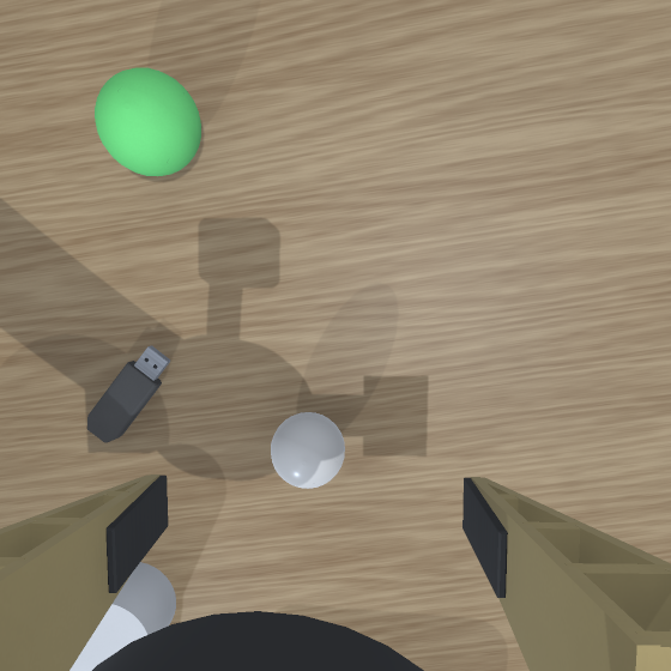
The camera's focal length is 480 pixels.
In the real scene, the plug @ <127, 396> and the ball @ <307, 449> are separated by 4 inches, point to point.
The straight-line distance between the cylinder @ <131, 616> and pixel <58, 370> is 5 inches.
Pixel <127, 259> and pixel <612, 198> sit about 9 inches from each other.
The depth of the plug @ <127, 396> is 9 inches.
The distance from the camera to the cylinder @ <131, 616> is 9 inches.
